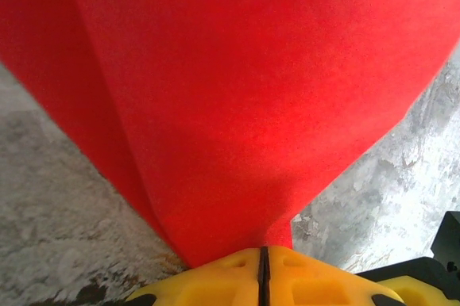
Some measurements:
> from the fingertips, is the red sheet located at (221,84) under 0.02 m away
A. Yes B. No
B. No
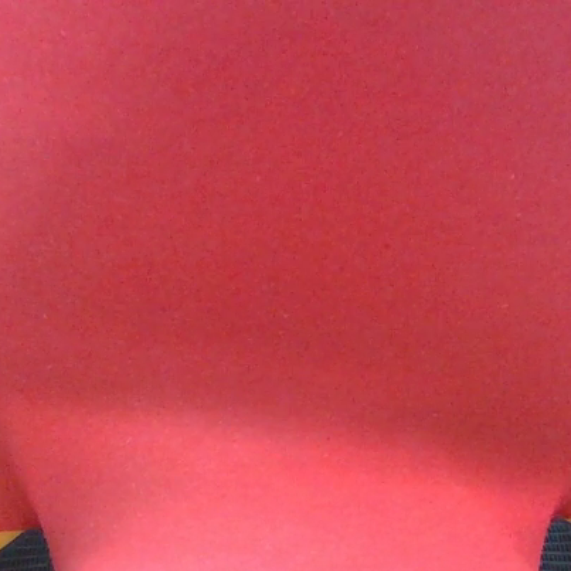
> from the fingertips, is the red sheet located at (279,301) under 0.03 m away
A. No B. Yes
A. No
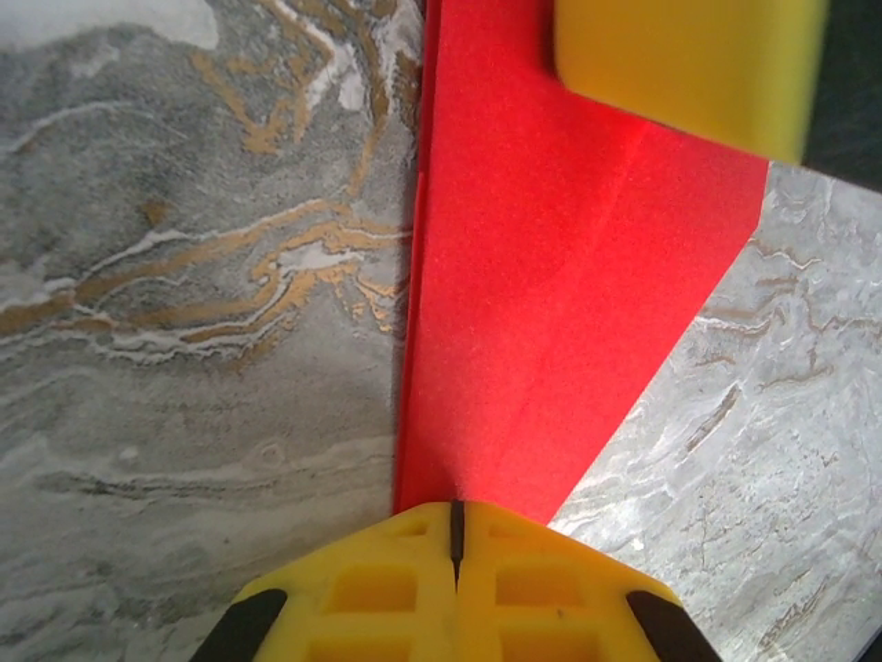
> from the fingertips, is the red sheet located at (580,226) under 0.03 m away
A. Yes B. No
B. No
